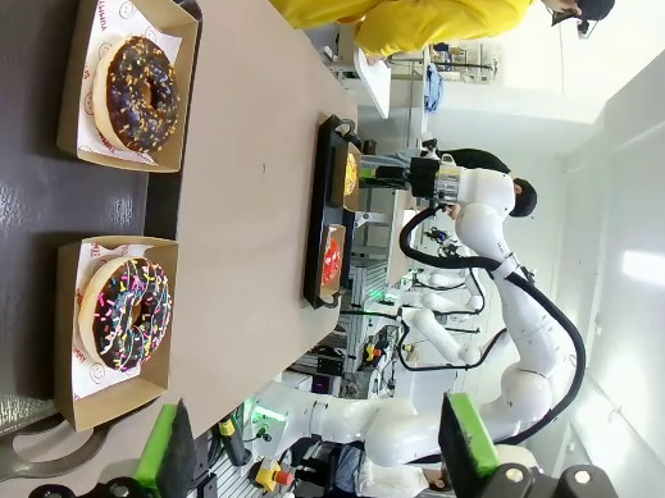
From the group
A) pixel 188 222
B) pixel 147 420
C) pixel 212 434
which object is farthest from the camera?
pixel 212 434

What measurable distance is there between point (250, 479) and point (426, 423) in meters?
0.491

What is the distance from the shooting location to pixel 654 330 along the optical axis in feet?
8.516

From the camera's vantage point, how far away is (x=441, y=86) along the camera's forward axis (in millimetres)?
3697

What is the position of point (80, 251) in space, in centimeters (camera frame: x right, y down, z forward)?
(-17.1, 0.1, 28.3)

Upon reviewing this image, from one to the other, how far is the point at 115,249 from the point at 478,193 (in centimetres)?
79.6

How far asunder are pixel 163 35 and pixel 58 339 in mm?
268

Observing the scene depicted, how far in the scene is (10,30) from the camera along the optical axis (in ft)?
0.741

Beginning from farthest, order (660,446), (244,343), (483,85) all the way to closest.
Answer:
(483,85), (660,446), (244,343)

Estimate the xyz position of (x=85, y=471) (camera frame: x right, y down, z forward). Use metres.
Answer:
(-0.213, 0.193, 0.329)

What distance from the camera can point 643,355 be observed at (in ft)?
8.777

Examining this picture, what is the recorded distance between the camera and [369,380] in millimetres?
2805

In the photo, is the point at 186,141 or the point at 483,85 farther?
the point at 483,85

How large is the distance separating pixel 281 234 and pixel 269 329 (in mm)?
155

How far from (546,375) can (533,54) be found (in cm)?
416.4

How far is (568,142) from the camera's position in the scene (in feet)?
13.698

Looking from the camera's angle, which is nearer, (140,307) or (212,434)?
(140,307)

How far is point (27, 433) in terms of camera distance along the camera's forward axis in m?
0.270

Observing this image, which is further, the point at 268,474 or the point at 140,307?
the point at 268,474

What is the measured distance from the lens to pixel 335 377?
2929 millimetres

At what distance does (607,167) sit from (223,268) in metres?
4.118

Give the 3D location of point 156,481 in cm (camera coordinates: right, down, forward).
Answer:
(-4.0, 5.4, 9.3)

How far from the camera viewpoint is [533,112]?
4.015 metres
